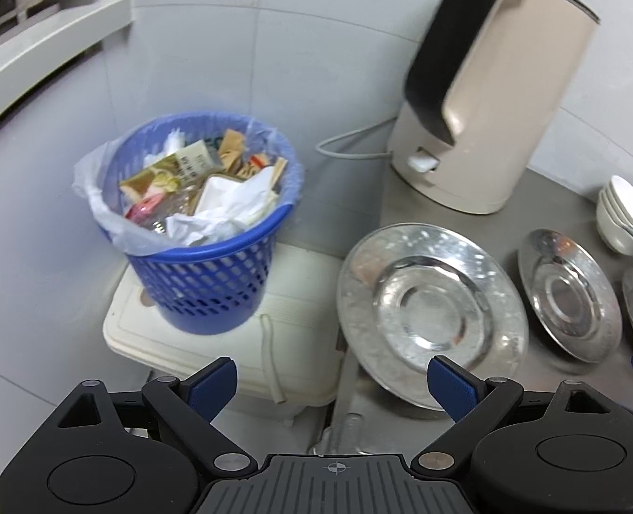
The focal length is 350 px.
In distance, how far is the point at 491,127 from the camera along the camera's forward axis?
255 millimetres

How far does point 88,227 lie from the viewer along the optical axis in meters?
0.454

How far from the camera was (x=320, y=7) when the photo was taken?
0.328 metres

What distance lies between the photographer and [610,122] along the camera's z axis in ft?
1.025

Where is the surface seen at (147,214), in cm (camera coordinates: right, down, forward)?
(-18.8, -5.0, 35.6)

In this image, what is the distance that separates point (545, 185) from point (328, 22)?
0.356 metres

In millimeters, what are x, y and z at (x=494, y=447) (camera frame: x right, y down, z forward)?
(36, 38, 57)

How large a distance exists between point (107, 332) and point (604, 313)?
2.301 feet

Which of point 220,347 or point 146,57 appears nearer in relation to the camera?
point 146,57

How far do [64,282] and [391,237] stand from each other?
46.2 centimetres

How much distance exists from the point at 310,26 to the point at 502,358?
1.302ft

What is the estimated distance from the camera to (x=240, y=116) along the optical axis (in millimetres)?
450

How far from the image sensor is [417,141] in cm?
30.4

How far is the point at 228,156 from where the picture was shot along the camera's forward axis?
0.436 m

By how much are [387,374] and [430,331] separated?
5.3cm

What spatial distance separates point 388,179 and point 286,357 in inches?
12.95

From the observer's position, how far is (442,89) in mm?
198

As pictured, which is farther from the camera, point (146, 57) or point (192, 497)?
point (146, 57)

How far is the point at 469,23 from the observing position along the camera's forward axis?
16.5cm

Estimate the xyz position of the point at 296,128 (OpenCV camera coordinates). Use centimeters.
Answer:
(-3.0, -18.0, 46.8)

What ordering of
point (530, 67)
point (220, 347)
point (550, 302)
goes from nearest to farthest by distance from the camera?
point (530, 67) < point (550, 302) < point (220, 347)

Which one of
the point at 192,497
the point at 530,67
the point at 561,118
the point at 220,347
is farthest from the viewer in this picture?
the point at 220,347

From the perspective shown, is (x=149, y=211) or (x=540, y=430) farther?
(x=149, y=211)
